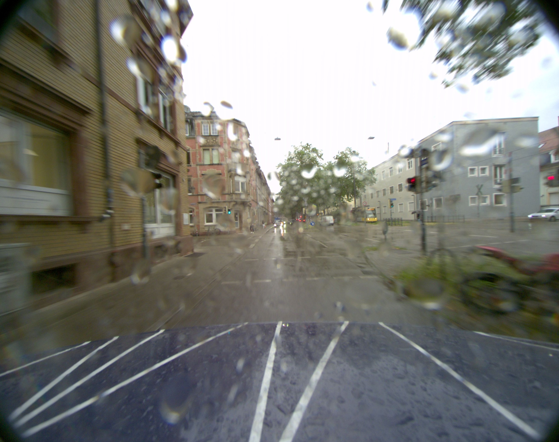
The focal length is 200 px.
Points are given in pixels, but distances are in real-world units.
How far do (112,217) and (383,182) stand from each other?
48.2 m

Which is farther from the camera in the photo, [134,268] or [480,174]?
[480,174]

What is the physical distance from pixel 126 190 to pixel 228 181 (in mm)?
17451

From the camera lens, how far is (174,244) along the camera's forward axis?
7616 millimetres

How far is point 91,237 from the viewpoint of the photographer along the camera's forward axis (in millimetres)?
4507

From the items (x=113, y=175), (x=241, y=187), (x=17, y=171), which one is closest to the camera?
(x=17, y=171)

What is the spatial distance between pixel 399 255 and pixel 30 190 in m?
10.9

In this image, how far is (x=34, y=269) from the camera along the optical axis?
3.42 m

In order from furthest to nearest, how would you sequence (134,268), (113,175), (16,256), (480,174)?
(480,174) > (134,268) > (113,175) > (16,256)

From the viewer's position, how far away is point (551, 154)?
8.53 metres

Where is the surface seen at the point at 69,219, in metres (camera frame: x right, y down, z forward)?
(-4.43, -0.08, 4.11)

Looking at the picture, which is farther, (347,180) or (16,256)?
(347,180)

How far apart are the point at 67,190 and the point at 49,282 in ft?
6.03

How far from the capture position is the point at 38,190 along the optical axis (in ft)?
13.7

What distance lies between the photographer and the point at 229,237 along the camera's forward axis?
20.1 meters

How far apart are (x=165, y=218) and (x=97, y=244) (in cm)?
347

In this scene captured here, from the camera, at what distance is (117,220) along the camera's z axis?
517 centimetres

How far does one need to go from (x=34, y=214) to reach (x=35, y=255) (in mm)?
794

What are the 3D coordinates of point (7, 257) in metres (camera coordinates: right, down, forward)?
(-3.85, 0.49, 2.76)

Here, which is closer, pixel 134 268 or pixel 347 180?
pixel 134 268

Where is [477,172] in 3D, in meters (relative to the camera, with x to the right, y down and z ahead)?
(25.89, -6.69, 25.76)

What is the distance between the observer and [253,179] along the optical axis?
32282 mm

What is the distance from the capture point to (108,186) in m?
4.94
